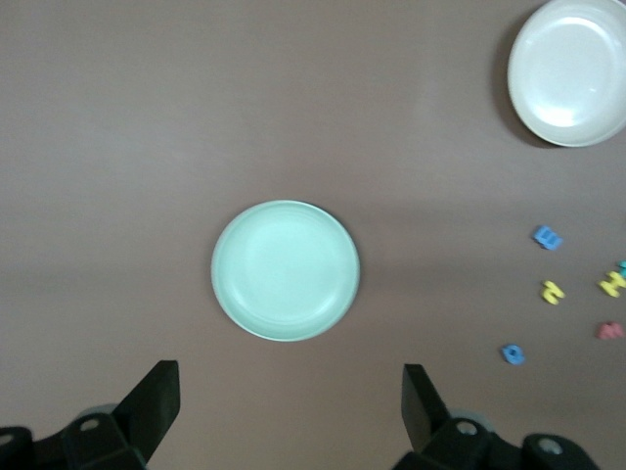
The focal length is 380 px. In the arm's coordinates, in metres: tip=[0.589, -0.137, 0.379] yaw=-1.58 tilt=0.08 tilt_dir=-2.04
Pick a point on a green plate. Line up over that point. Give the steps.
Green plate: pixel (286, 259)
Spot straight below the gripper: (290, 250)
Gap right in the picture ≈ -0.006 m
Gap up in the picture ≈ -0.013 m
Picture right, in the arm's axes = (cos(yaw), sin(yaw)) = (cos(-1.58), sin(-1.58)) = (-0.009, -1.000)
Picture up, in the arm's axes = (-sin(yaw), cos(yaw)) = (1.000, -0.009)
Move = gap right · picture right + gap up · picture up = -0.006 · (-0.009, -1.000) + (-0.013) · (1.000, -0.009) = (-0.013, 0.006) m
Target = tip + move = (0.589, -0.137) + (-0.013, 0.006) = (0.576, -0.131) m
Distance to move = √((-0.013)² + 0.006²) = 0.014 m
Already lined up (within 0.02 m)? 0.014 < 0.02, so yes
